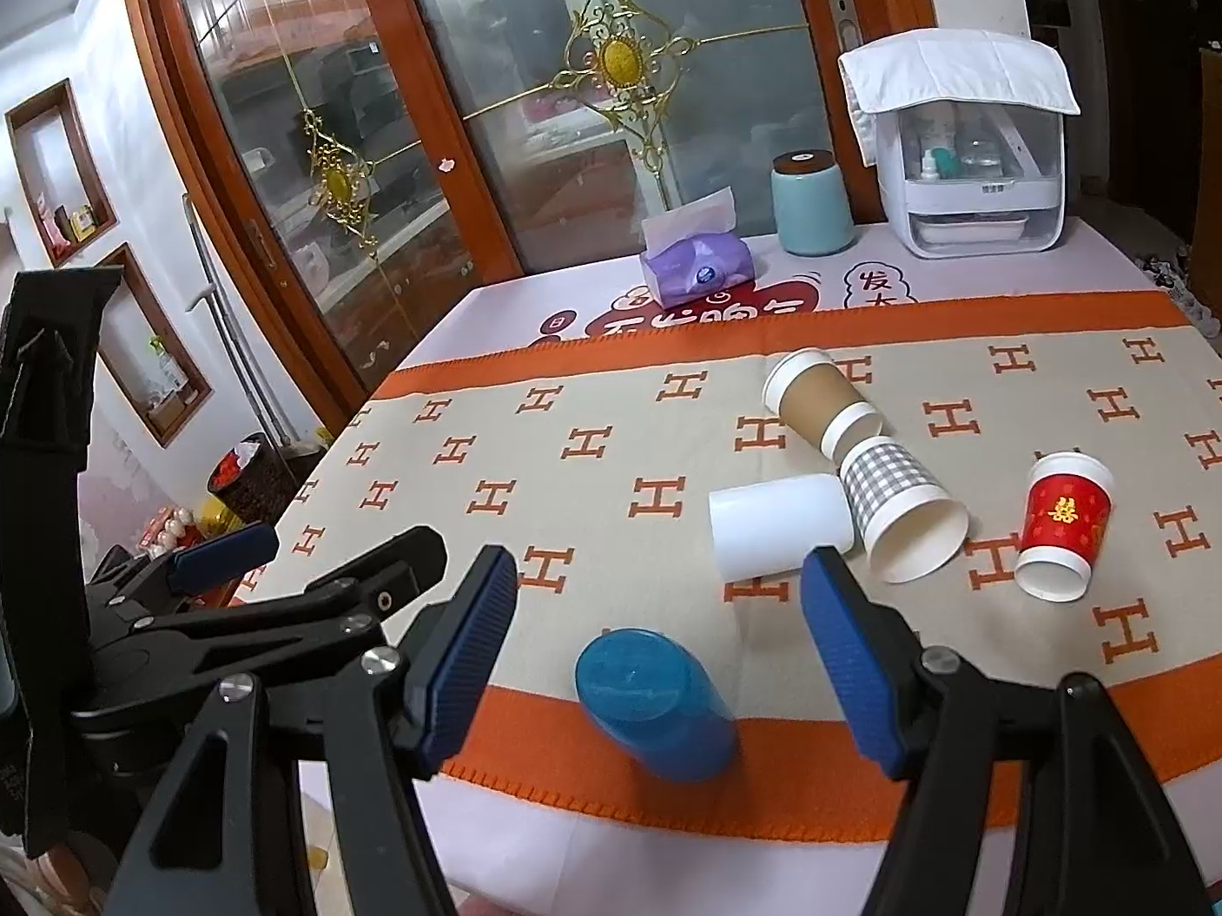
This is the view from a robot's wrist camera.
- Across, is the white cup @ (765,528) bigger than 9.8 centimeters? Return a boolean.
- False
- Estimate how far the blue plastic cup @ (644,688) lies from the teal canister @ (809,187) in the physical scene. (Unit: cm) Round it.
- 63 centimeters
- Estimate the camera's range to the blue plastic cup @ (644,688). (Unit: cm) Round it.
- 22 centimeters
